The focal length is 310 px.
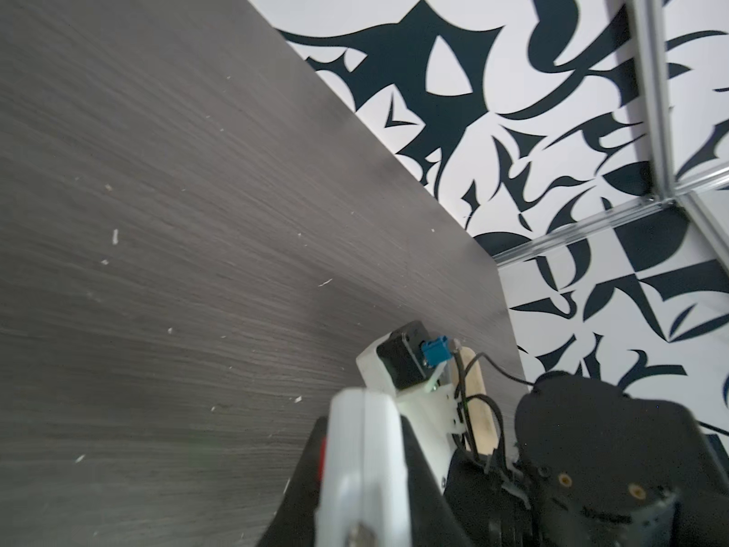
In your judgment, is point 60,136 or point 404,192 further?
point 404,192

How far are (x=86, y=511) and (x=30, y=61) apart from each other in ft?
0.829

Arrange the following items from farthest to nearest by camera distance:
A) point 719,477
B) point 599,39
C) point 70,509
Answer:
point 599,39 → point 70,509 → point 719,477

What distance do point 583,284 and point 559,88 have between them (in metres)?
0.494

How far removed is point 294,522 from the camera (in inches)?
2.40

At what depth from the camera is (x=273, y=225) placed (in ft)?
1.000

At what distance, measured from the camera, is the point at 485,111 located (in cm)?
57.8

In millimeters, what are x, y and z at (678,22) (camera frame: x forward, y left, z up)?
(459, -480, 360)

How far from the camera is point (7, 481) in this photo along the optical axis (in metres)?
0.139

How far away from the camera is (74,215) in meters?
0.184

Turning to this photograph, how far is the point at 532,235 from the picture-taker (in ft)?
2.959

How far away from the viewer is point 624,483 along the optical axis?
11.5 centimetres

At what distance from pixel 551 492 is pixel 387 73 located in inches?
21.91

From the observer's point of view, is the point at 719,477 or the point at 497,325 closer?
the point at 719,477

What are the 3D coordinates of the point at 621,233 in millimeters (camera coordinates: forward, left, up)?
(801, -668, 98)

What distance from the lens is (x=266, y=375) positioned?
0.822ft

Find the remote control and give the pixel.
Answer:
(356,450)

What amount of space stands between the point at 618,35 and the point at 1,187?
0.748 meters
